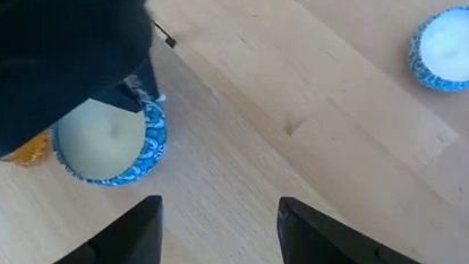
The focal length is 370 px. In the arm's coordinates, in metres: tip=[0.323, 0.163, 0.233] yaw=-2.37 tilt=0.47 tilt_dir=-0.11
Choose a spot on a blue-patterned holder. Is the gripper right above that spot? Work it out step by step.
Blue-patterned holder: at (438, 84)
Where the gripper would land: (264, 183)
Offset right in the picture ≈ 0.121 m
Offset up in the picture ≈ 0.070 m
Picture right, in the arm's axes = (cos(yaw), sin(yaw)) = (cos(-2.37), sin(-2.37)) = (-0.717, -0.697)
Picture up, in the arm's axes = (-sin(yaw), cos(yaw)) = (0.697, -0.717)
Move = offset right × picture right + offset up × picture up = 0.121 × (-0.717, -0.697) + 0.070 × (0.697, -0.717) = (-0.038, -0.135) m
New position = tip + move = (0.323, 0.163) + (-0.038, -0.135) = (0.285, 0.028) m
Distance to move = √((-0.038)² + (-0.135)²) = 0.140 m
Lined up (within 0.02 m)? 0.140 ≥ 0.02, so no
